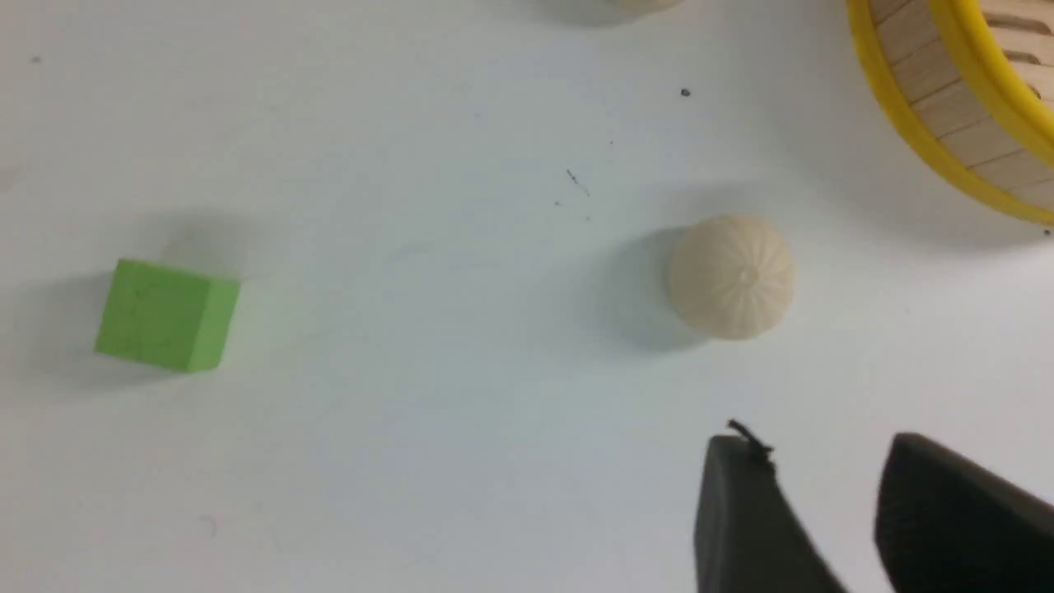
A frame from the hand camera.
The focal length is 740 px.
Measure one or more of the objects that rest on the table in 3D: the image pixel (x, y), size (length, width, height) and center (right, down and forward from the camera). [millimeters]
1. green cube: [156, 315]; [37, 36, 36]; [-137, 8, 293] mm
2. beige round object: [730, 277]; [48, 47, 39]; [82, -7, 308] mm

